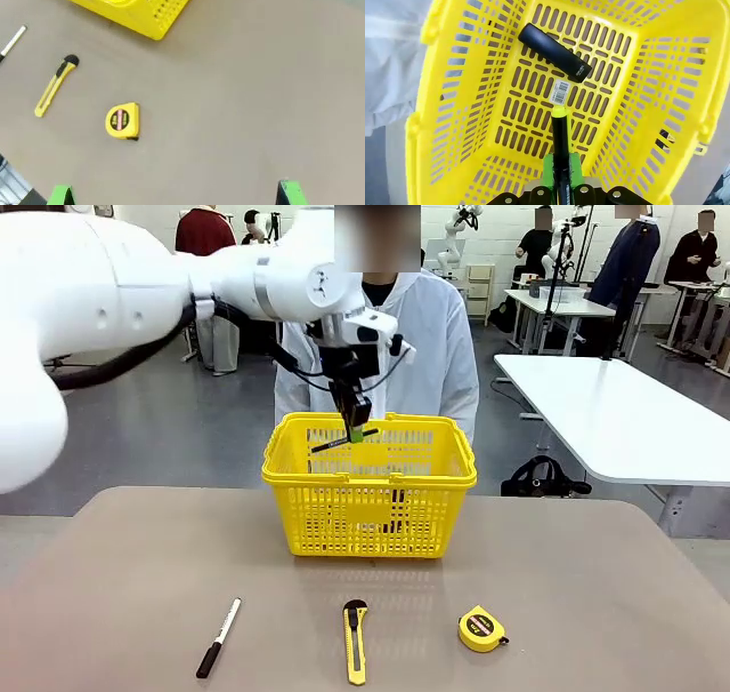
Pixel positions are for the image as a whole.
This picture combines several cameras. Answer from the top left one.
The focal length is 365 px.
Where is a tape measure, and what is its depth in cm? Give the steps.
Pixel: (122, 121)
Endpoints: (122, 104), (122, 139)
Size in pixels = 139 - 104 = 35 px
Real size ≈ 6.2 cm
Depth = focal length × real size / size in pixels = 365 × 6.2 / 35 = 64.7 cm
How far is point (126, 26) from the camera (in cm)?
69.4
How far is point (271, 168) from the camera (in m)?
0.55
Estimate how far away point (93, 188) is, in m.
0.61
